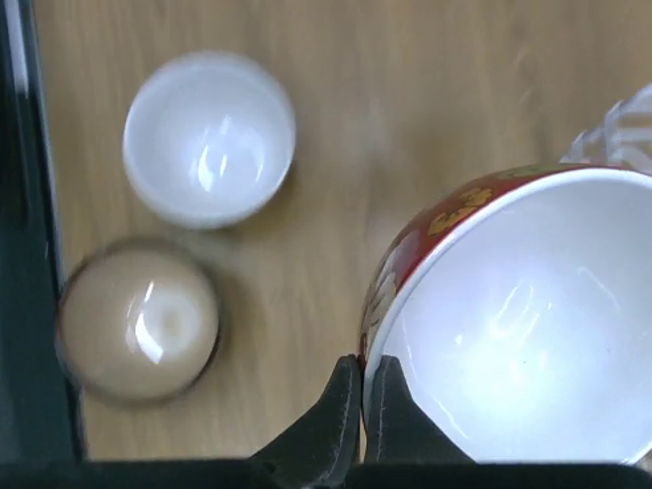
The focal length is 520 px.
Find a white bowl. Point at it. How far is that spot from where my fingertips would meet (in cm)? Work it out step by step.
Where the fingertips would meet: pixel (372, 369), depth ≈ 14.9 cm
White bowl: pixel (209, 141), depth ≈ 40.2 cm
Forward = object depth - fingertip depth = 40.2 - 14.9 = 25.3 cm
Right of the fingertips ≈ -13.7 cm
Down from the fingertips ≈ -14.3 cm
Distance = √(forward² + right² + down²) = √(25.3² + (-13.7)² + (-14.3)²) = 32.1 cm
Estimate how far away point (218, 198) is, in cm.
40.3
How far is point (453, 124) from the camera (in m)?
0.432
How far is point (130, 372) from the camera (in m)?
0.390
